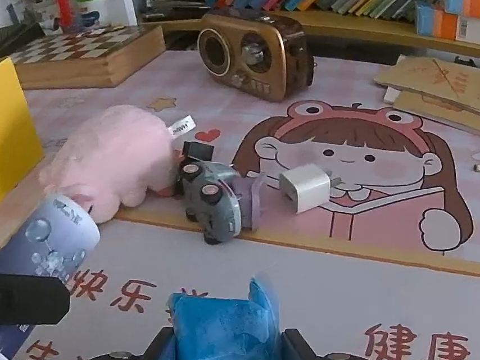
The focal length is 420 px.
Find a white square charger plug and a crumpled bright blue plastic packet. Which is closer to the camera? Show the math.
White square charger plug: pixel (305, 188), depth ~ 28.9 cm
Crumpled bright blue plastic packet: pixel (226, 335), depth ~ 13.8 cm
Compare the depths: 13.8 < 28.9
Closer: crumpled bright blue plastic packet
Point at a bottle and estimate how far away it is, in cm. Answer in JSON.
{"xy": [41, 259], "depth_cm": 16.2}
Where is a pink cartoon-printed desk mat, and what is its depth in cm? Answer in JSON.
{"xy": [440, 292], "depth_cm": 23.9}
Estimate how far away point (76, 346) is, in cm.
24.1
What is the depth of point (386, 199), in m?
0.307
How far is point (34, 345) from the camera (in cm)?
24.4
